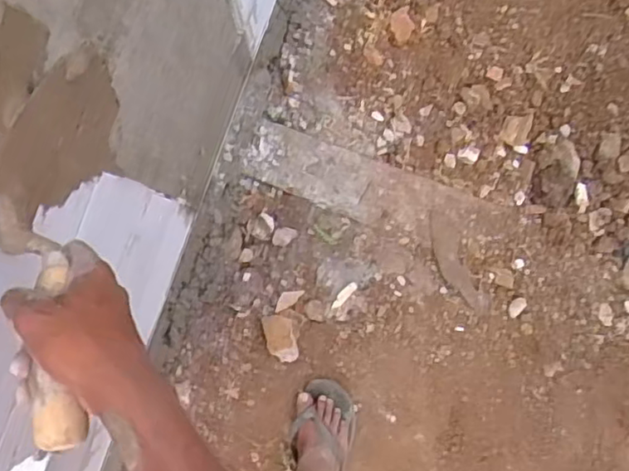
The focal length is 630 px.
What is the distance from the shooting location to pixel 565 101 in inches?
49.94

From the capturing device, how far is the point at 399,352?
1268 mm

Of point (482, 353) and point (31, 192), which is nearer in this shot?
point (31, 192)

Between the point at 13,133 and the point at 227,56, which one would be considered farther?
the point at 227,56

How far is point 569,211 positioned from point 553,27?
0.372 metres

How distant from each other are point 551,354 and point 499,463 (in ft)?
0.783

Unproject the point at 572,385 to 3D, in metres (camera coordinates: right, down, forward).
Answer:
(0.508, 0.295, 1.240)

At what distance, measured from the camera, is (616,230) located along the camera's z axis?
4.149 feet

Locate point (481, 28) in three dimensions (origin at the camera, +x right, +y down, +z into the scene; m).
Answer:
(0.341, -0.422, 1.285)

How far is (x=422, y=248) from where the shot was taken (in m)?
1.300

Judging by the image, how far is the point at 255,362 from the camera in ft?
4.200

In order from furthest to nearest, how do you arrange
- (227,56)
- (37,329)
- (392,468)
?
(392,468)
(227,56)
(37,329)

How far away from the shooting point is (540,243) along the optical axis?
1294 millimetres

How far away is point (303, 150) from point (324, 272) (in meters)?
0.254

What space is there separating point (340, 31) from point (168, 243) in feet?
1.922

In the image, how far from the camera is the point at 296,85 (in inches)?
51.94

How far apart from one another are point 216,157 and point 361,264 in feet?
1.206

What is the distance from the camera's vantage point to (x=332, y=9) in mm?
1305

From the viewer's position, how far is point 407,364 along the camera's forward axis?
4.139 feet

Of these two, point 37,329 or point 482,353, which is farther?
point 482,353

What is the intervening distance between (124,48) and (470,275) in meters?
0.889

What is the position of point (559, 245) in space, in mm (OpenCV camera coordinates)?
(502, 21, 1290)

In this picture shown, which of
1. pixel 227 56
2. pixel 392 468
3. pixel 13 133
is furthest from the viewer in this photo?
pixel 392 468
